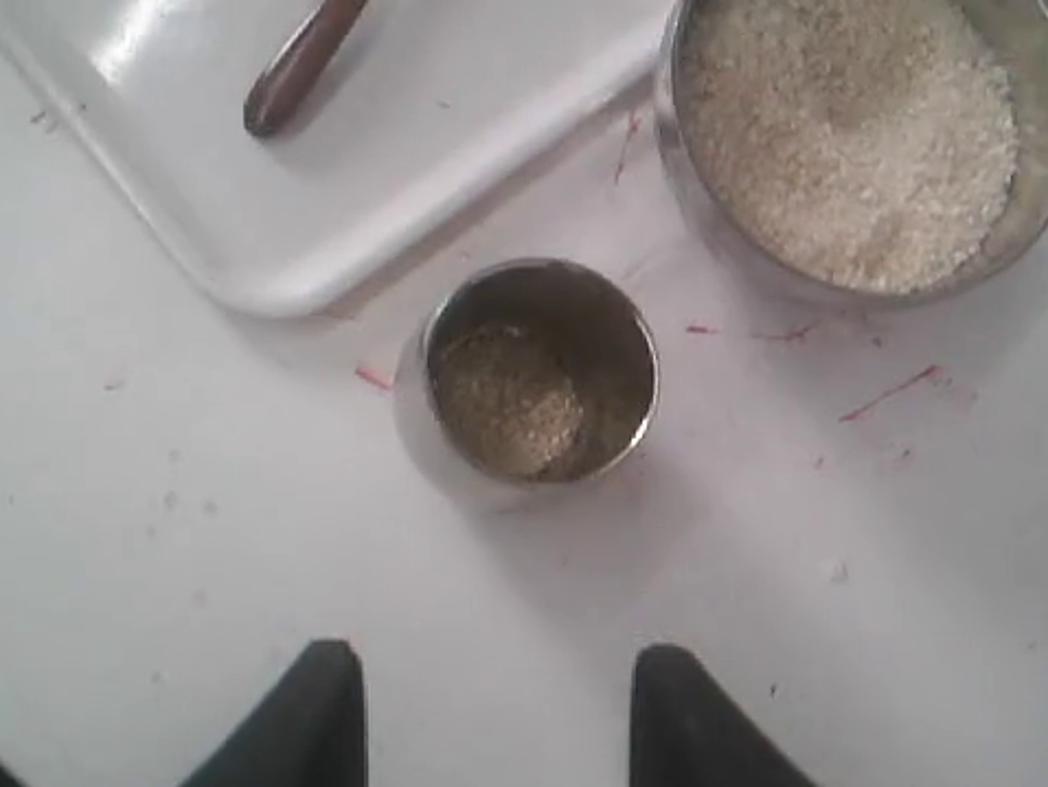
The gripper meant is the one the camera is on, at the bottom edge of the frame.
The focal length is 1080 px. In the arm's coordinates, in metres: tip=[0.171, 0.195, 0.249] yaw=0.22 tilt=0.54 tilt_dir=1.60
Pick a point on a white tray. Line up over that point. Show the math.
White tray: at (446, 93)
Going straight down, the gripper lands at: (401, 693)
Error right in the image ≈ 0.009 m
Error up in the image ≈ 0.219 m
Image right, in the arm's axes = (cos(yaw), sin(yaw)) = (cos(0.22), sin(0.22)) = (0.976, 0.218)
Image up, in the arm's axes = (-sin(yaw), cos(yaw)) = (-0.218, 0.976)
Move = error right × image right + error up × image up = 0.009 × (0.976, 0.218) + 0.219 × (-0.218, 0.976) = (-0.039, 0.216) m
Goal = tip + move = (0.171, 0.195) + (-0.039, 0.216) = (0.132, 0.411) m
Length of the move = √((-0.039)² + 0.216²) = 0.219 m
Lined up to begin with (within 0.02 m)? 0.219 ≥ 0.02, so no
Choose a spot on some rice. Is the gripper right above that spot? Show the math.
Rice: at (849, 121)
Going straight down, the gripper lands at: (401, 693)
Error right in the image ≈ 0.144 m
Error up in the image ≈ 0.195 m
Image right, in the arm's axes = (cos(yaw), sin(yaw)) = (cos(0.22), sin(0.22)) = (0.976, 0.218)
Image up, in the arm's axes = (-sin(yaw), cos(yaw)) = (-0.218, 0.976)
Move = error right × image right + error up × image up = 0.144 × (0.976, 0.218) + 0.195 × (-0.218, 0.976) = (0.098, 0.222) m
Goal = tip + move = (0.171, 0.195) + (0.098, 0.222) = (0.269, 0.417) m
Length of the move = √(0.098² + 0.222²) = 0.243 m
Lined up (within 0.02 m)? 0.243 ≥ 0.02, so no
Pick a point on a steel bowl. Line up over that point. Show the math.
Steel bowl: at (1024, 33)
Going straight down, the gripper lands at: (401, 693)
Error right in the image ≈ 0.201 m
Error up in the image ≈ 0.225 m
Image right, in the arm's axes = (cos(yaw), sin(yaw)) = (cos(0.22), sin(0.22)) = (0.976, 0.218)
Image up, in the arm's axes = (-sin(yaw), cos(yaw)) = (-0.218, 0.976)
Move = error right × image right + error up × image up = 0.201 × (0.976, 0.218) + 0.225 × (-0.218, 0.976) = (0.147, 0.263) m
Goal = tip + move = (0.171, 0.195) + (0.147, 0.263) = (0.318, 0.458) m
Length of the move = √(0.147² + 0.263²) = 0.301 m
Lined up to begin with (within 0.02 m)? 0.301 ≥ 0.02, so no
